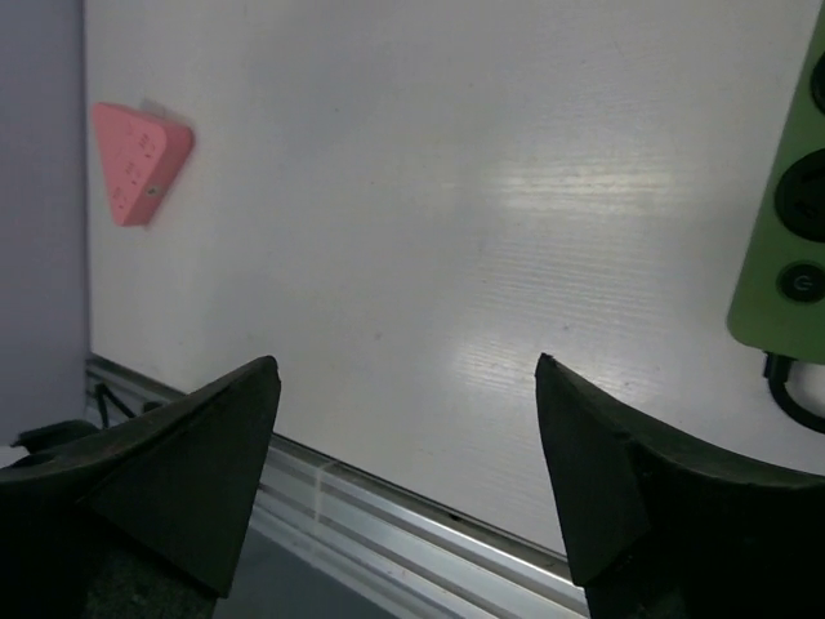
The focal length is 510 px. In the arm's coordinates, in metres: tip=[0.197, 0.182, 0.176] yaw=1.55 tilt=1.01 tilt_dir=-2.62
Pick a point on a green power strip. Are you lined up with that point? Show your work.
Green power strip: at (777, 308)
Going straight down, the gripper lands at: (607, 325)
Offset right in the picture ~ 0.079 m
Offset up in the picture ~ 0.014 m
Picture right, in the arm's axes = (cos(yaw), sin(yaw)) = (cos(1.55), sin(1.55)) = (0.021, 1.000)
Picture up, in the arm's axes = (-sin(yaw), cos(yaw)) = (-1.000, 0.021)
Move = offset right * picture right + offset up * picture up = 0.079 * (0.021, 1.000) + 0.014 * (-1.000, 0.021) = (-0.012, 0.079) m
Target = tip + move = (0.197, 0.182) + (-0.012, 0.079) = (0.185, 0.261) m
Length of the move = sqrt((-0.012)**2 + 0.079**2) = 0.080 m
Lined up (within 0.02 m)? 0.080 >= 0.02, so no
